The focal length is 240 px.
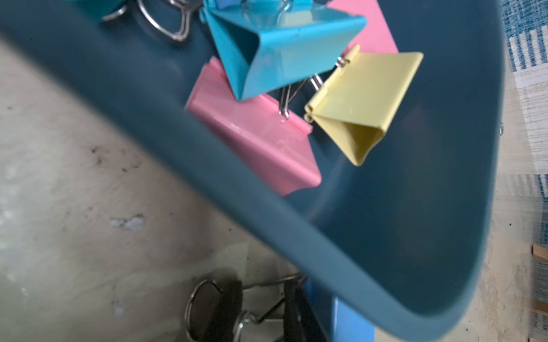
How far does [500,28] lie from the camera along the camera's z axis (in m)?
0.130

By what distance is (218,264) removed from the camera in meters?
0.086

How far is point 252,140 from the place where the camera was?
0.080 m

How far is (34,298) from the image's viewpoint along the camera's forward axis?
0.190ft

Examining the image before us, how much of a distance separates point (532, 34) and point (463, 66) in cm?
52.0

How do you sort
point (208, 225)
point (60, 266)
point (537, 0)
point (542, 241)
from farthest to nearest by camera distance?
point (542, 241)
point (537, 0)
point (208, 225)
point (60, 266)

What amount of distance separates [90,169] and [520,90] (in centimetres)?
73.5

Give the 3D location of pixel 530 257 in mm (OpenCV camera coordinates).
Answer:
(458, 143, 458)

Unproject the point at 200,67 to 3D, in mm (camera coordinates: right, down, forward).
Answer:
(-27, -35, 83)

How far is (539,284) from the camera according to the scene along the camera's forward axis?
18.87 inches

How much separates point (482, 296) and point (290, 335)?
11.65 inches

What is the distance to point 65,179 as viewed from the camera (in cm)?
6.1

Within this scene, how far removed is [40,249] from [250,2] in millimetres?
98

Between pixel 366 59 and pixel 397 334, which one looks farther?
pixel 366 59

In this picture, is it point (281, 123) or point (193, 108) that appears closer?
point (193, 108)

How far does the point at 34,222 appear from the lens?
5.7 cm

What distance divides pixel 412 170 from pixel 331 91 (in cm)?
5.5

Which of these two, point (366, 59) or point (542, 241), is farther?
point (542, 241)

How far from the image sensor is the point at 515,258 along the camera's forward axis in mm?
372

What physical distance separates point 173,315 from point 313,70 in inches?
3.88

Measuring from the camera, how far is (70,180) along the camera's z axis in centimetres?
6.2

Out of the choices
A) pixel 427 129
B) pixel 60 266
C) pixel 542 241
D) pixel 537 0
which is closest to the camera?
pixel 60 266

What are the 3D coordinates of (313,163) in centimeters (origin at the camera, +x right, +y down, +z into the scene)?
(1.5, -0.3, 9.3)
